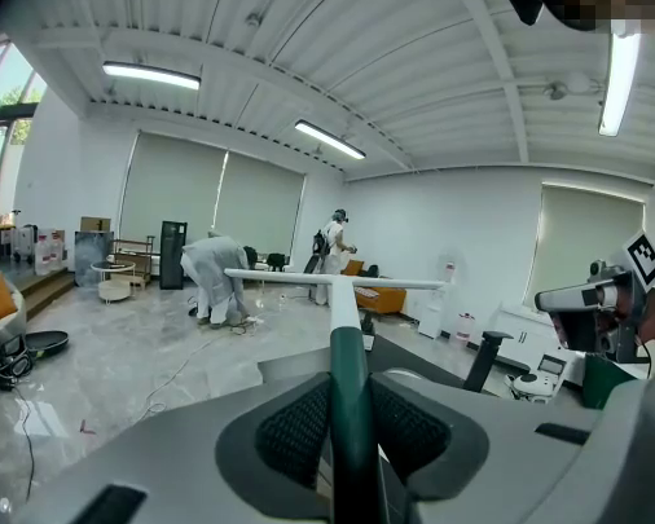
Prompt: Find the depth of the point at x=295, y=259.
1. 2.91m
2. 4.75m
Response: 2.

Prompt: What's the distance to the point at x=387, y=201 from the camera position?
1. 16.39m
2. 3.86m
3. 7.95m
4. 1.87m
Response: 2.

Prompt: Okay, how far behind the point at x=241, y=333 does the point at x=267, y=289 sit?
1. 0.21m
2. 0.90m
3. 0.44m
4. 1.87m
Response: 4.

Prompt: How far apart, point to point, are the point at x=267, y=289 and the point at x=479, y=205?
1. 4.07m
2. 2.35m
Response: 1.

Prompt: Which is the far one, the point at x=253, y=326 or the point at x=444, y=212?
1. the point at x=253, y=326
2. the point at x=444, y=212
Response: 2.

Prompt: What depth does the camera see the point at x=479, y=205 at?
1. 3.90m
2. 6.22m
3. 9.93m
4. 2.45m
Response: 4.

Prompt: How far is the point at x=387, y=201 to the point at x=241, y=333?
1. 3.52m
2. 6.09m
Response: 1.

